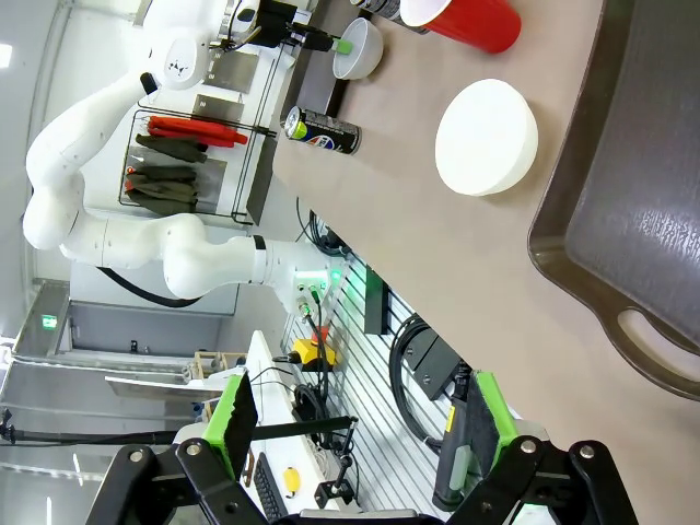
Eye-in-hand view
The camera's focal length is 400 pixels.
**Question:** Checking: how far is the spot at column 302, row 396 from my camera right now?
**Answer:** ~36.3 inches

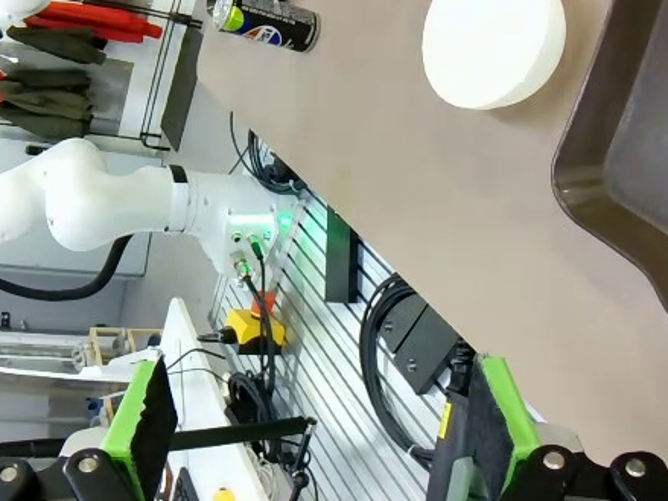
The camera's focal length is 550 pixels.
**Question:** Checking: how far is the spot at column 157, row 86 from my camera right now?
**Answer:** ~145.7 inches

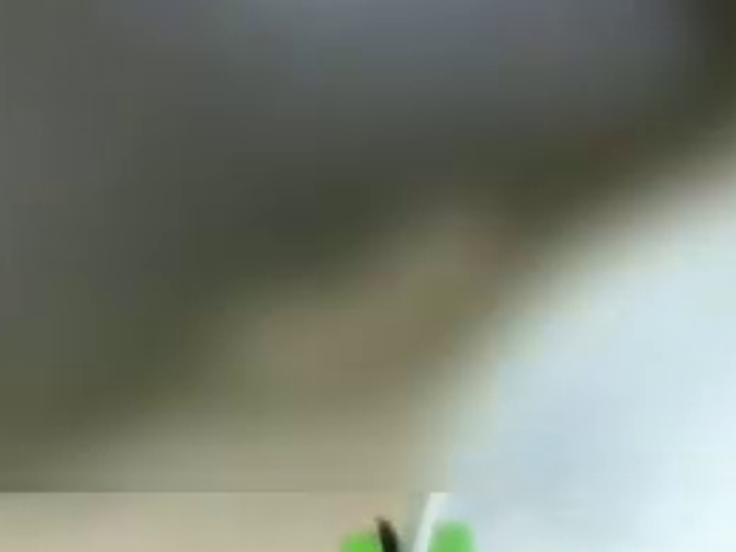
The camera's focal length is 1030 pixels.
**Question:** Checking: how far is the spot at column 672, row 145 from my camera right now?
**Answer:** ~12.3 inches

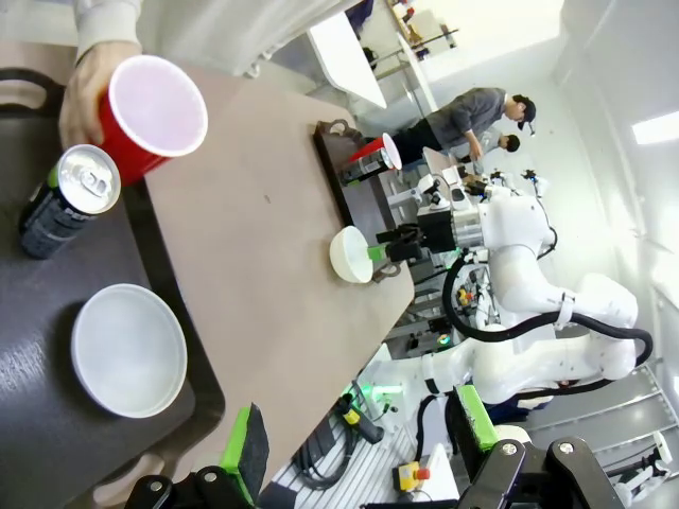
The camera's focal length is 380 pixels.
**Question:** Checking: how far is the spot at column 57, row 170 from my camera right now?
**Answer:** ~7.7 inches

